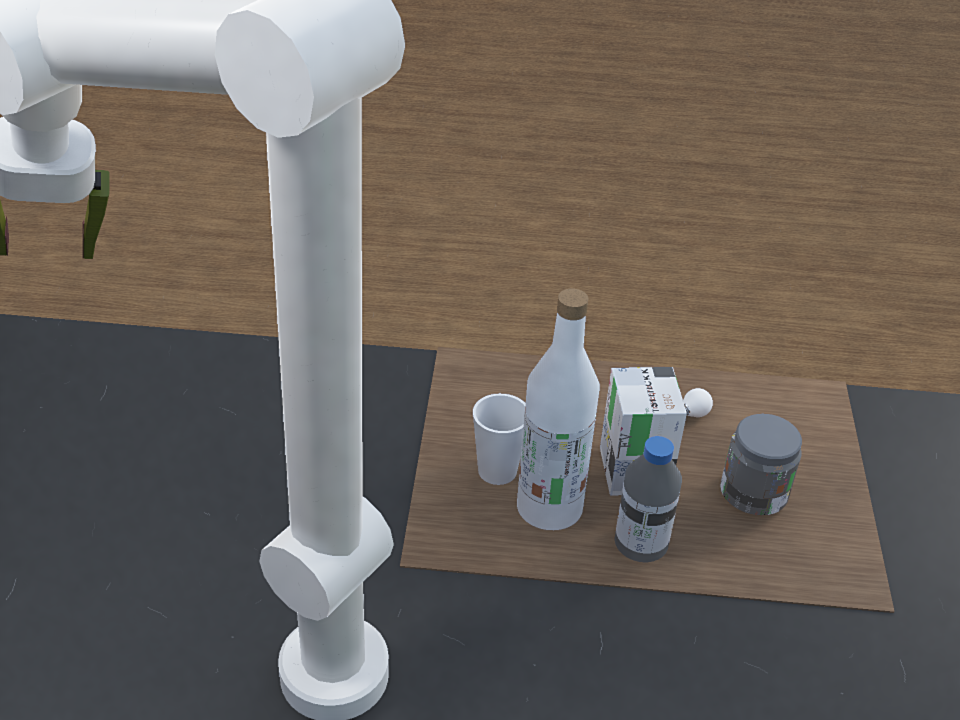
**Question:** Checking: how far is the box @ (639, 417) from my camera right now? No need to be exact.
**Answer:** Roughly 1.4 m.

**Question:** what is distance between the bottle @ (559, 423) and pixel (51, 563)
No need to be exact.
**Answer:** Roughly 0.6 m.

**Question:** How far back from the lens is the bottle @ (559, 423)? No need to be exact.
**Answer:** Roughly 1.3 m.

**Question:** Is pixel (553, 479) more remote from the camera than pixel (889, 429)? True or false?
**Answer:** False.

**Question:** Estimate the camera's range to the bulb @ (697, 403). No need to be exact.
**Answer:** Roughly 1.5 m.

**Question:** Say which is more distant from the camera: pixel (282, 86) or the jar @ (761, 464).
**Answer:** The jar @ (761, 464).

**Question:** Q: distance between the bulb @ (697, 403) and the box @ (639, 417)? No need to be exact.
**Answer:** Roughly 0.2 m.

